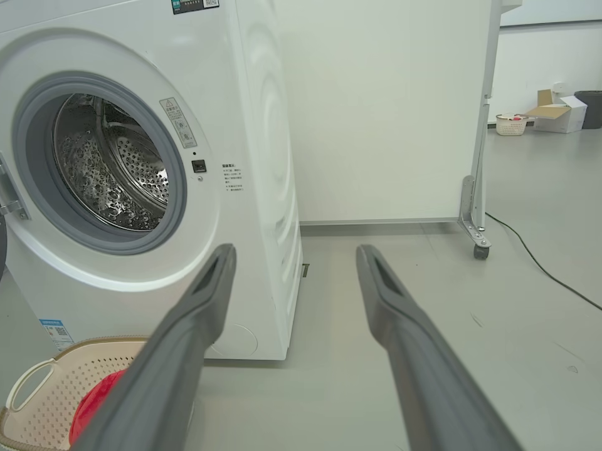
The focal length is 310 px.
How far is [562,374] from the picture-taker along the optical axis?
605 mm

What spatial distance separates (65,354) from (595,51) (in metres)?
3.632

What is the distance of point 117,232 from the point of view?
61.6 cm

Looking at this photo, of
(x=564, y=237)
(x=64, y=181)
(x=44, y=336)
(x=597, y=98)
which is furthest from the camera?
(x=597, y=98)

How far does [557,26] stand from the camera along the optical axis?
2338 mm

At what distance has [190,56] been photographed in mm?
401

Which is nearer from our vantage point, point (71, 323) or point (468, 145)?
point (71, 323)

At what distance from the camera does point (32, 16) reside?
389 millimetres

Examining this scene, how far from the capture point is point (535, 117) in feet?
8.209

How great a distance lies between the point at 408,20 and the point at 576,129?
235.6cm

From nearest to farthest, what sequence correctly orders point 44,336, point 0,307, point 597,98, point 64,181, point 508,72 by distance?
point 64,181
point 44,336
point 0,307
point 597,98
point 508,72

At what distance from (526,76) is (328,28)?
2499 mm

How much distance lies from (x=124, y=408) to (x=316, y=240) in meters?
1.128

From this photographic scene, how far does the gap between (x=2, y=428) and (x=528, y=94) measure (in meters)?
3.477

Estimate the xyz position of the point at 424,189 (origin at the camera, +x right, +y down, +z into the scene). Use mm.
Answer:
(416, -123, 1069)

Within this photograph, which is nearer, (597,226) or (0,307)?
(0,307)

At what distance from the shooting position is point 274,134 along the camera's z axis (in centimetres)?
64.6

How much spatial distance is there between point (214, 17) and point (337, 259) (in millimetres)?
799

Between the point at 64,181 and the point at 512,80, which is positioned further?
the point at 512,80

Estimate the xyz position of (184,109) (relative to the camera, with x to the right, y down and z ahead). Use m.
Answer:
(-0.175, -0.173, 0.448)

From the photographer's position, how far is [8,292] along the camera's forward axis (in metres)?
0.971

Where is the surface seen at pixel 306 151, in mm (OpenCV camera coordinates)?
(15, -252, 1044)

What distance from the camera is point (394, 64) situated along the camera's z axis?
0.893m
